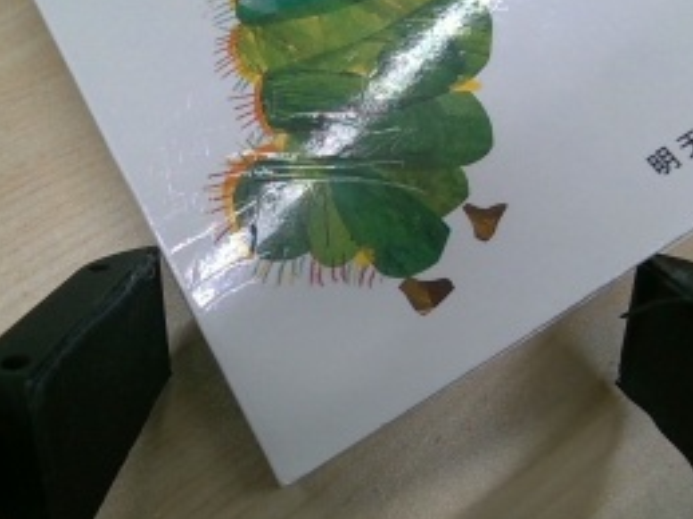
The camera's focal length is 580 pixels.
(1) Which one is closer up, the spot at x=413, y=426 or the spot at x=76, y=493?
Solution: The spot at x=76, y=493.
(2) Tell me how far into the scene the spot at x=303, y=145 sits, measured from the camera.
Solution: 8.9 cm.
(3) which of the spot at x=258, y=429 and the spot at x=549, y=424 does the camera see from farther away
Solution: The spot at x=549, y=424.
(4) The spot at x=413, y=426 and the spot at x=303, y=145: distance?
Solution: 5.0 cm.
(5) Could you estimate how far the spot at x=354, y=183 is from the camera?
Solution: 8.7 cm.
